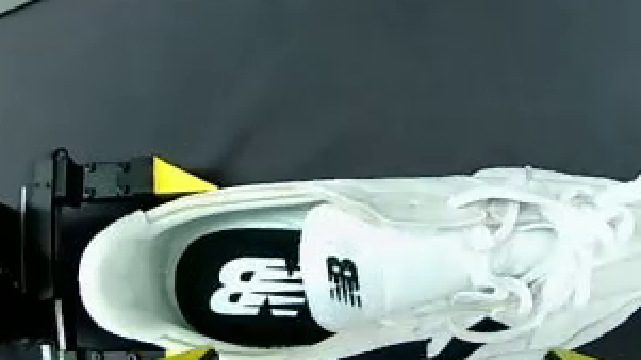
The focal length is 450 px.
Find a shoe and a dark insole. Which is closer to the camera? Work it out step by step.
Shoe: pixel (495, 265), depth ≈ 17.2 cm
Dark insole: pixel (239, 284), depth ≈ 21.1 cm
Depths: 17.2 < 21.1
Answer: shoe
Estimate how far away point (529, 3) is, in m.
0.277
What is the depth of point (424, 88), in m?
0.269
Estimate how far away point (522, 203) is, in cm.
17.0
